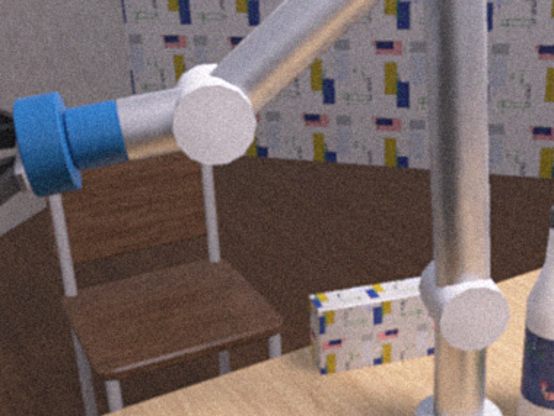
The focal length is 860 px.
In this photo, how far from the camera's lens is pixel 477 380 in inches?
30.21

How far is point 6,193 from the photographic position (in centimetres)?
62.7

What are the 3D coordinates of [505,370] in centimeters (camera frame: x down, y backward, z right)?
(17.7, -92.9, 25.0)

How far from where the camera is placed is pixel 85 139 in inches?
25.50

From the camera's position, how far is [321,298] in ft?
3.061

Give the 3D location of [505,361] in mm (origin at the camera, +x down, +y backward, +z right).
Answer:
(170, -945, 254)

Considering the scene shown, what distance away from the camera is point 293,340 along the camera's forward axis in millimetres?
2762

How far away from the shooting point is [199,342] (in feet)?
6.211

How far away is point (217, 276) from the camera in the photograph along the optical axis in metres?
2.190

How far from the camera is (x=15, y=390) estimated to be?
2.586 metres

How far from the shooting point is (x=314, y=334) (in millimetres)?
943
